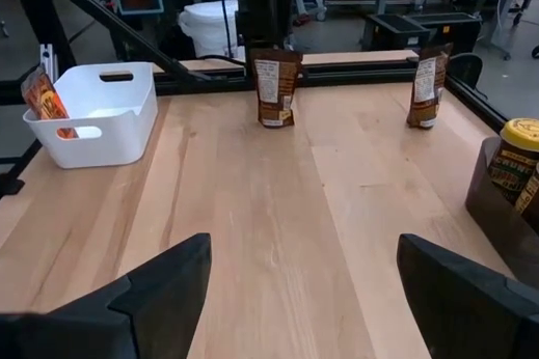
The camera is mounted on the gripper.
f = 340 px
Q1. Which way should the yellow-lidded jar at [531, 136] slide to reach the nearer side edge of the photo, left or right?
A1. right

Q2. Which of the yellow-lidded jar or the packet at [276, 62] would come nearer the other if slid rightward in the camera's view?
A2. the packet

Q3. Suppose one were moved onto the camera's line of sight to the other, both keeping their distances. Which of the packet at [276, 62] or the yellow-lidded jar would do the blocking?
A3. the yellow-lidded jar

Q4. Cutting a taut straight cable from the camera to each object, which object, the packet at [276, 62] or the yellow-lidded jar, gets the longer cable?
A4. the packet

